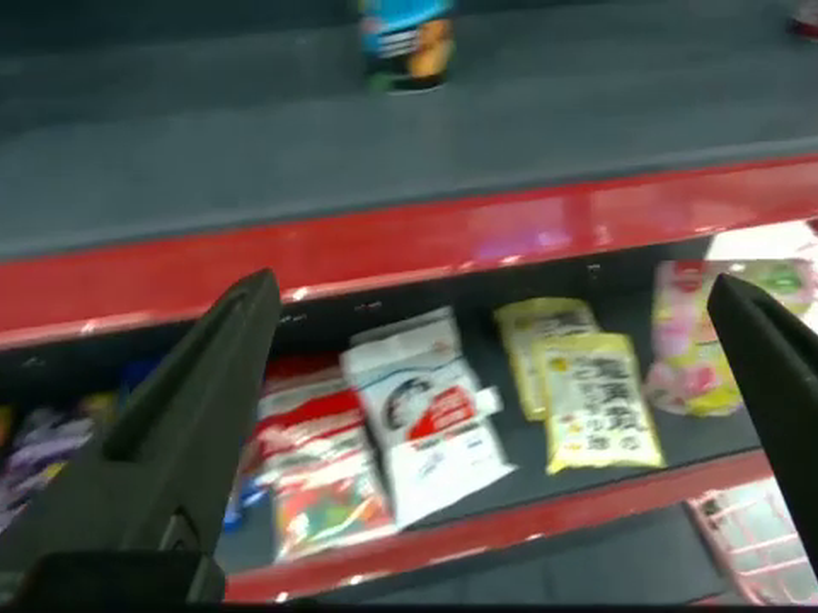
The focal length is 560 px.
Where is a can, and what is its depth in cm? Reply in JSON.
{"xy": [420, 70], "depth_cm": 38.5}
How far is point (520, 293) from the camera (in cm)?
80.1
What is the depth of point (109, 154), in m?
0.342
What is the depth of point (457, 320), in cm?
79.6
